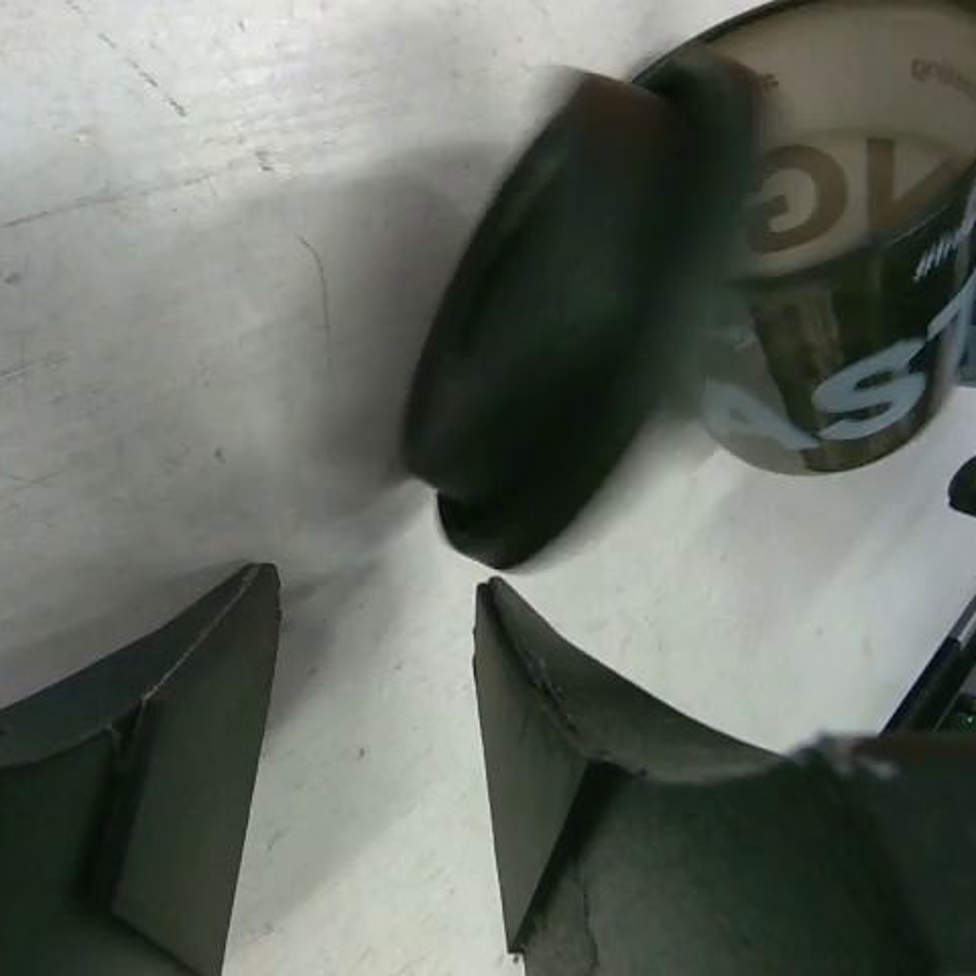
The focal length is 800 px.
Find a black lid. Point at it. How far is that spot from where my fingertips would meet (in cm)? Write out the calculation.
Where the fingertips would meet: at (373, 589), depth ≈ 14.9 cm
Black lid: at (564, 316), depth ≈ 9.6 cm
Forward = object depth − fingertip depth = 9.6 − 14.9 = -5.3 cm
Right of the fingertips ≈ 2.5 cm
Down from the fingertips ≈ -3.9 cm
Distance = √(forward² + right² + down²) = √((-5.3)² + 2.5² + (-3.9)²) = 7.0 cm
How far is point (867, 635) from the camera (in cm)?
36.0
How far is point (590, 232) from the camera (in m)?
0.094
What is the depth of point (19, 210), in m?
0.118
